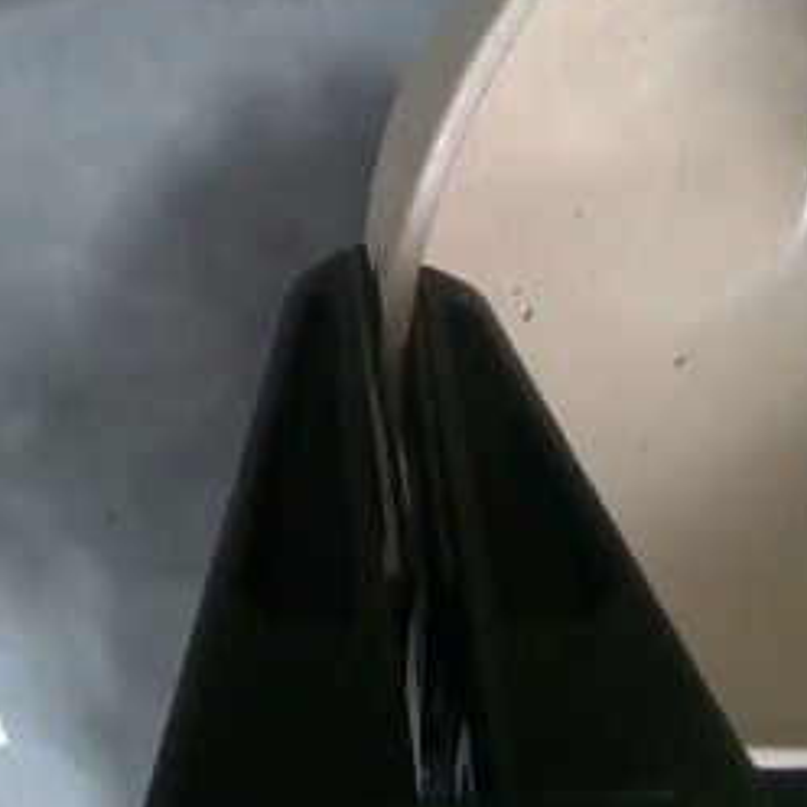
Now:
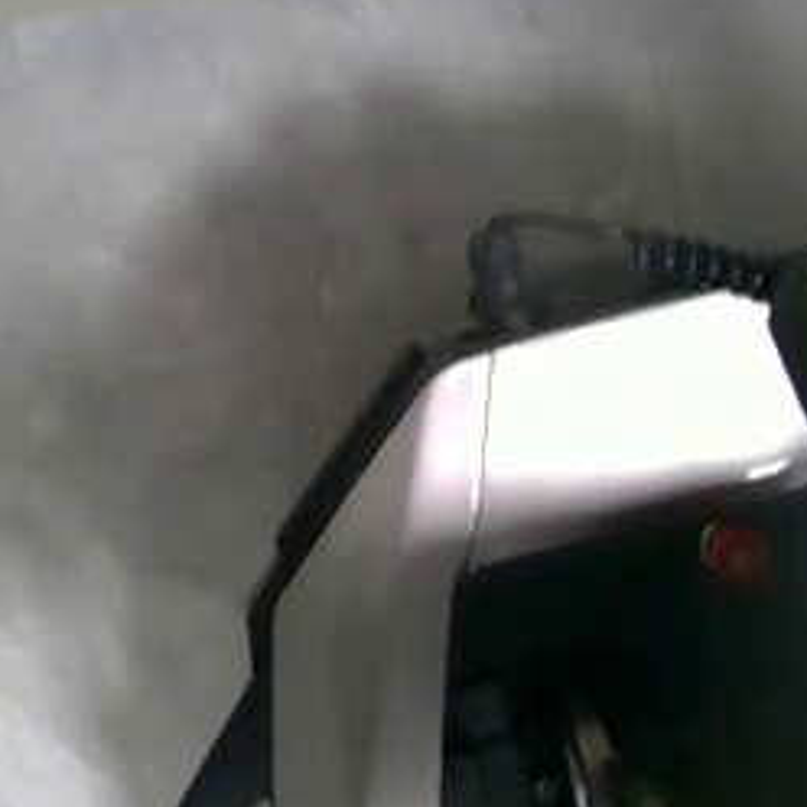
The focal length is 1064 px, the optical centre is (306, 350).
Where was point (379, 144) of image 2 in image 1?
[340, 130]
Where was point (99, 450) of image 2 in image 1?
[72, 452]
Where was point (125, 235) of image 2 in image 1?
[87, 234]
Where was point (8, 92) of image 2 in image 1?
out of view
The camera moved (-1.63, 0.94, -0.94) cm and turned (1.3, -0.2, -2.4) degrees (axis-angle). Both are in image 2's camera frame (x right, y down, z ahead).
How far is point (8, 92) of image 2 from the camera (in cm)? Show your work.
Match in image 1: out of view, so can't triangulate
Depth by eye ~ 65.2 cm
